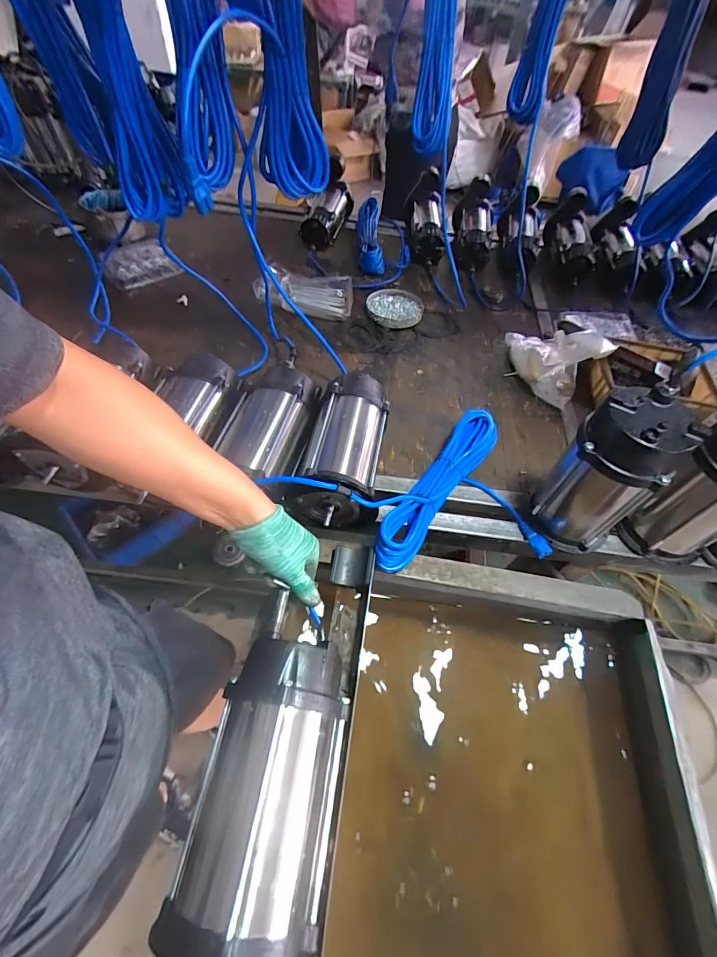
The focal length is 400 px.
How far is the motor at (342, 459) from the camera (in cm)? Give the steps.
Opposite edges: (353, 371), (333, 529)
Actual size ~ 26.9 cm
Size in pixels = sqrt((353 - 333)**2 + (529 - 371)**2) = 159 px
Depth = focal length * actual size / size in pixels = 400 * 26.9 / 159 = 67.7 cm
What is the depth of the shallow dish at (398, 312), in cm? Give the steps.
Opposite edges: (365, 308), (424, 308)
Actual size ~ 14.7 cm
Size in pixels = 424 - 365 = 59 px
Depth = focal length * actual size / size in pixels = 400 * 14.7 / 59 = 99.7 cm
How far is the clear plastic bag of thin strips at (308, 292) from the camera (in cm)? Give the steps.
Opposite edges: (252, 284), (353, 300)
Actual size ~ 25.5 cm
Size in pixels = sqrt((353 - 252)**2 + (300 - 284)**2) = 102 px
Depth = focal length * actual size / size in pixels = 400 * 25.5 / 102 = 100.0 cm
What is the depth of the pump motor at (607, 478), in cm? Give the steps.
Opposite edges: (537, 530), (677, 391)
Actual size ~ 29.0 cm
Size in pixels = sqrt((677 - 537)**2 + (530 - 391)**2) = 197 px
Depth = focal length * actual size / size in pixels = 400 * 29.0 / 197 = 58.9 cm
